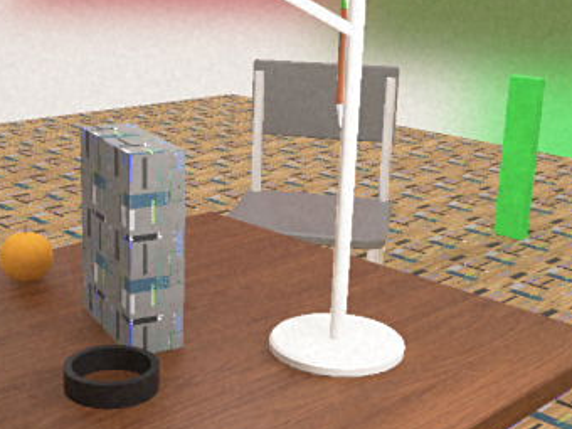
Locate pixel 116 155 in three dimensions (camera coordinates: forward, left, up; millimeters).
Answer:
(964, 169, 59)

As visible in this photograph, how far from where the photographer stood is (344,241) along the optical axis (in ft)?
3.26

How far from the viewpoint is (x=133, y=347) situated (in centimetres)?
95.8

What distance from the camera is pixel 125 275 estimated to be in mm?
979

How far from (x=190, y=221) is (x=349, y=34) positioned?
23.68 inches

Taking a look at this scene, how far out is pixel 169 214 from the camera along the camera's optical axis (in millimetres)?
971

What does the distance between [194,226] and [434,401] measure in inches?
23.98

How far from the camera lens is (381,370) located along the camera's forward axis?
978mm

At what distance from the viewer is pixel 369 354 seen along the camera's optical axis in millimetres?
993

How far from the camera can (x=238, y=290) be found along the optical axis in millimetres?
1194

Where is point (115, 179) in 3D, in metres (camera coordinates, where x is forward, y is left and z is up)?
(0.976, 0.173, 0.036)

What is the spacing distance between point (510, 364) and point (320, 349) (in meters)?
0.20

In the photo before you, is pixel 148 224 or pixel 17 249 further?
pixel 17 249

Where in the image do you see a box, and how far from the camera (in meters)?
[133,234], 0.957 meters

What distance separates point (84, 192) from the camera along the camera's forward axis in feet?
3.50

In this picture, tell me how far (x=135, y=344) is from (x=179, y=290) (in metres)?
0.07
